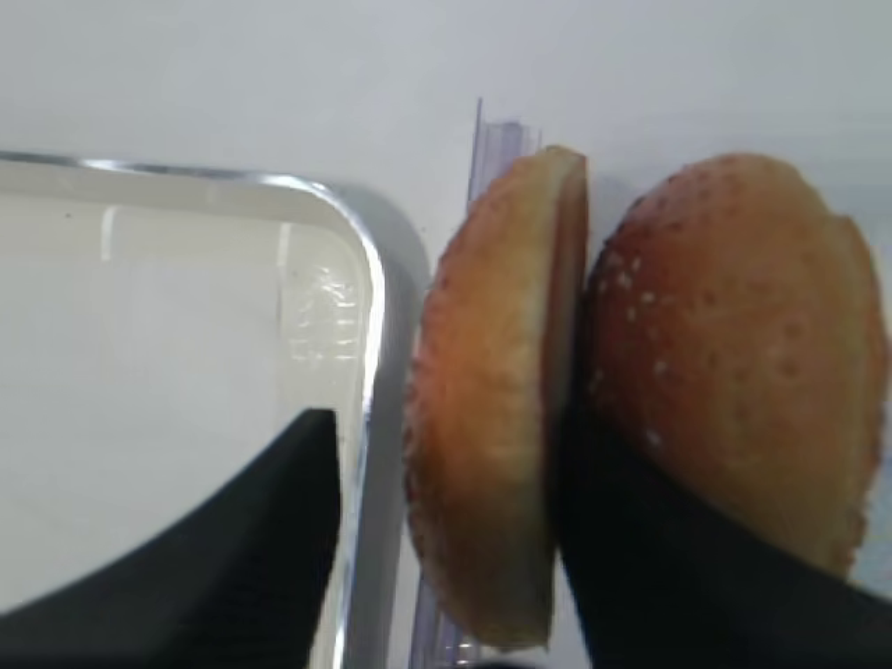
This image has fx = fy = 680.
[request] Which way should the end effector shift to line up with the tray at (184, 307), left or right?
[reply] Easy: left.
[request] How far ahead of the fingertips, in the direction they point, is the tray at (184, 307) (cm)?
[reply] About 8.6 centimeters along the axis.
